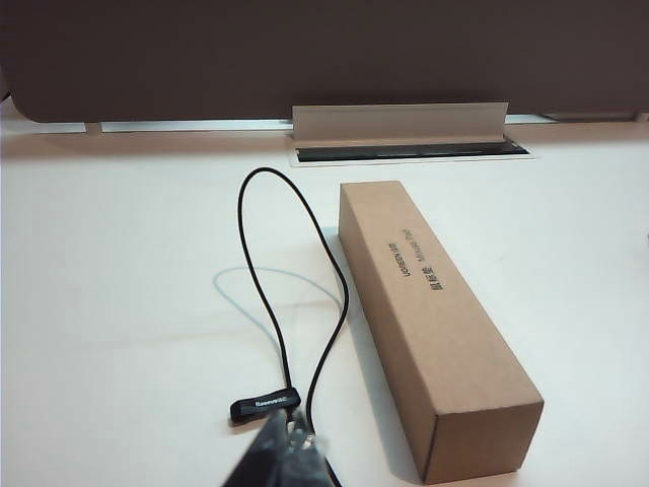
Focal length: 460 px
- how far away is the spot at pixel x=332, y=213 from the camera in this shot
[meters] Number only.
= 0.561
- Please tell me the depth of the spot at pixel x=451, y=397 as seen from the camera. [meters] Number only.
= 0.262
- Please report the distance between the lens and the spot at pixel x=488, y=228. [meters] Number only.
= 0.546
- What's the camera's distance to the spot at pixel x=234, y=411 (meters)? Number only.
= 0.311
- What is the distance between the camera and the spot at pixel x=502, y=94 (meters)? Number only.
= 0.798
